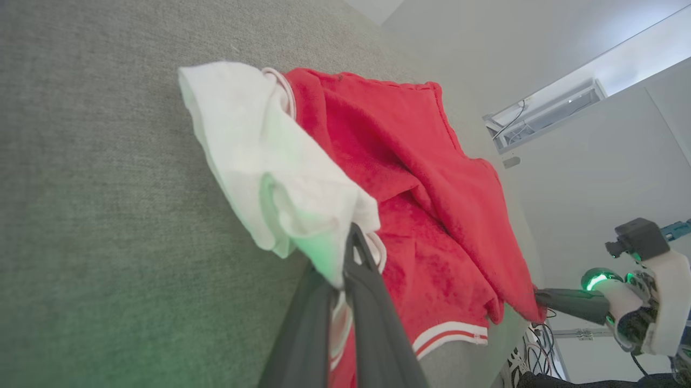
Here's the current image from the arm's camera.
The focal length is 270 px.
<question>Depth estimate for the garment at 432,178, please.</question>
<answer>~0.209 m</answer>
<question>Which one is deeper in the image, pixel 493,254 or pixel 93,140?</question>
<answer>pixel 493,254</answer>
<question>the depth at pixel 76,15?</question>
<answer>~0.116 m</answer>
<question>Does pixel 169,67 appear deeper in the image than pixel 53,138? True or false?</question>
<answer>true</answer>
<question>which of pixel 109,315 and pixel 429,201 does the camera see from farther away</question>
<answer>pixel 429,201</answer>
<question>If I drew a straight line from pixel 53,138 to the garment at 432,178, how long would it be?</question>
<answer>~0.213 m</answer>
